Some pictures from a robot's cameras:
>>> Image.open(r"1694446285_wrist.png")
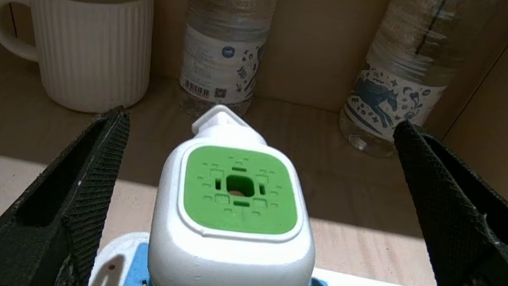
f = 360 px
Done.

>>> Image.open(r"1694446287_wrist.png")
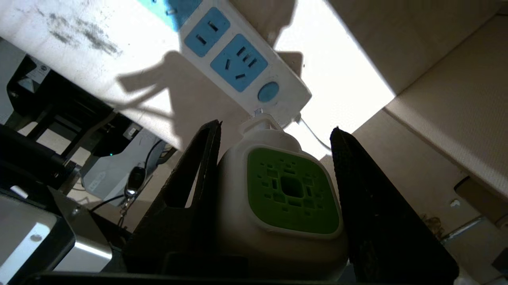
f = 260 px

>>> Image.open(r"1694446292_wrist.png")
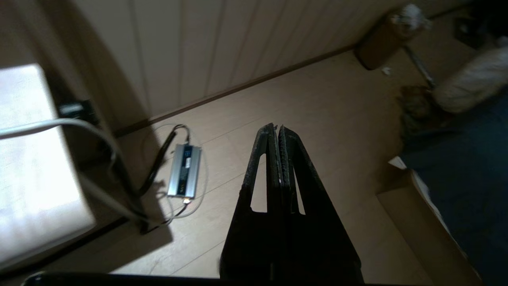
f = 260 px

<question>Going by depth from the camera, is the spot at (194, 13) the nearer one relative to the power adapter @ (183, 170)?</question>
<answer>Yes.</answer>
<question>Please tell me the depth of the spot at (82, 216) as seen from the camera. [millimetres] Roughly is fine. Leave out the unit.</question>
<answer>287</answer>
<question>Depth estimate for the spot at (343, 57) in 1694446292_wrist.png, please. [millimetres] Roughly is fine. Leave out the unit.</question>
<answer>1665</answer>
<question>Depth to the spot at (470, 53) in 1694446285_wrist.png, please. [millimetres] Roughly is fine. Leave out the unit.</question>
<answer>324</answer>
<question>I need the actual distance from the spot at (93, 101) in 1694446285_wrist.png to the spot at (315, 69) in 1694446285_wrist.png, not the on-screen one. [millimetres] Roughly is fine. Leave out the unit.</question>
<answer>212</answer>
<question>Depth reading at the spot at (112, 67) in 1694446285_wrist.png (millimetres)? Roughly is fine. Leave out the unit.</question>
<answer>282</answer>
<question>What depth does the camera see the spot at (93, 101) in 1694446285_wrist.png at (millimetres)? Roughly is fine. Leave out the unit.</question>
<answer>293</answer>
